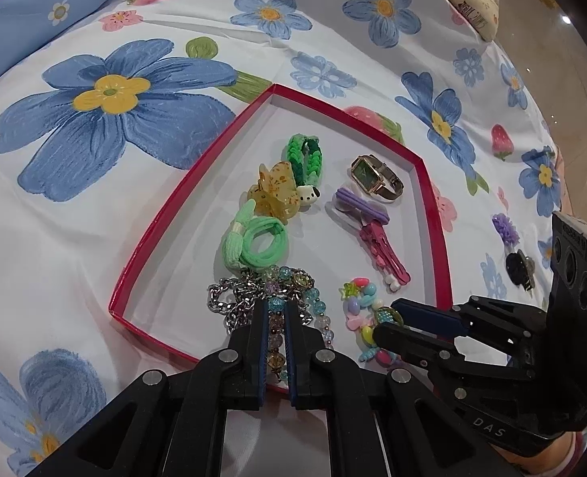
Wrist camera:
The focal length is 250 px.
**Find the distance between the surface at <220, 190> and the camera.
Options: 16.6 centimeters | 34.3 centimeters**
16.6 centimeters

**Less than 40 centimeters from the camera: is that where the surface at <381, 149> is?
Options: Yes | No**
Yes

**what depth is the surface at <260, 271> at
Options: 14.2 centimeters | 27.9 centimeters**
14.2 centimeters

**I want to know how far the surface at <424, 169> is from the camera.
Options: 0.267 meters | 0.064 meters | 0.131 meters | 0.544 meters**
0.267 meters

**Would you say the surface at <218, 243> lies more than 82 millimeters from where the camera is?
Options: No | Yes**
Yes

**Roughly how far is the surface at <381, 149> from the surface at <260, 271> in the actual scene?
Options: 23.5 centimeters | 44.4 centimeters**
23.5 centimeters

